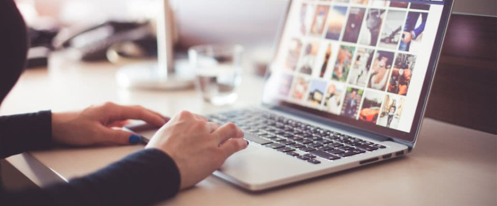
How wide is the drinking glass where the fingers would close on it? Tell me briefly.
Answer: Roughly 74 millimetres.
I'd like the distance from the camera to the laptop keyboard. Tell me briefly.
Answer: 860 millimetres from the camera.
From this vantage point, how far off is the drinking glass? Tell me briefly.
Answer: Looks like 1104 millimetres.
